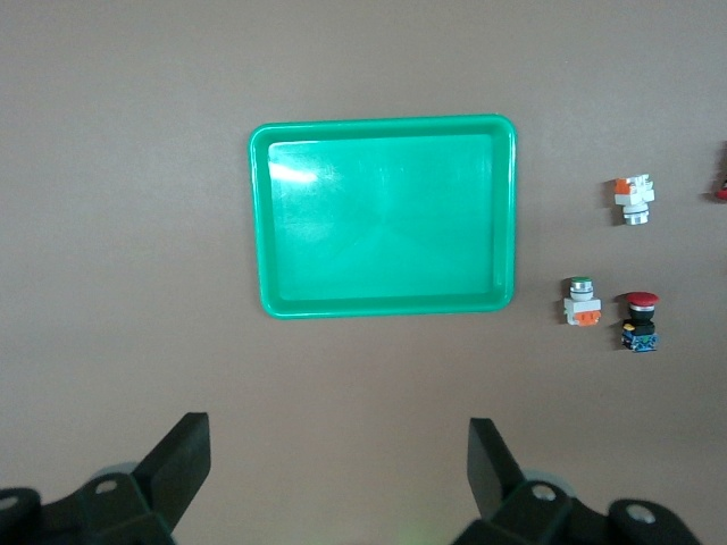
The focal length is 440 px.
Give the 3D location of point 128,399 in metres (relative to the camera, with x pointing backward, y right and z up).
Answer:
(-0.636, -0.346, -0.177)

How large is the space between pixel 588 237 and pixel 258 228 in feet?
1.461

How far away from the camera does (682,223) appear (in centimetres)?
59.5

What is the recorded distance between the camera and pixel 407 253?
1.965ft

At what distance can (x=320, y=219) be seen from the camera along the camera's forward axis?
0.590 m

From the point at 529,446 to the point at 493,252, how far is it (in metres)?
0.302

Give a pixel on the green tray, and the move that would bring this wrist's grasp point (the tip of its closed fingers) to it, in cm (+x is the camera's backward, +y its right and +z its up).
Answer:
(381, 124), offset (-38.0, 2.8, 25.2)

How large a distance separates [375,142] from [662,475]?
65.6 cm

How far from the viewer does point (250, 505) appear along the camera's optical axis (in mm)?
670

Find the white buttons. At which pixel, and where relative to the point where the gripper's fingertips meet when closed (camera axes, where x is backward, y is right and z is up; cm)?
(582, 302), offset (-42.2, 29.8, 2.9)

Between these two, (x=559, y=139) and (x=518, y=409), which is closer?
(x=559, y=139)

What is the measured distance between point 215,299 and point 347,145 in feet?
0.904

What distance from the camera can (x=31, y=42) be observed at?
21.51 inches

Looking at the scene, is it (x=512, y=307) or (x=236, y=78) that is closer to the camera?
(x=236, y=78)

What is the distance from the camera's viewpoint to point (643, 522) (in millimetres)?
93

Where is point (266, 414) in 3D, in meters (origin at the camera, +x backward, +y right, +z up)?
(-0.642, -0.147, -0.201)

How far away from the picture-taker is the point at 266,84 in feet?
1.830

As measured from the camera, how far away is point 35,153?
0.571m

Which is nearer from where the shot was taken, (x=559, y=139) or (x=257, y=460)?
(x=559, y=139)
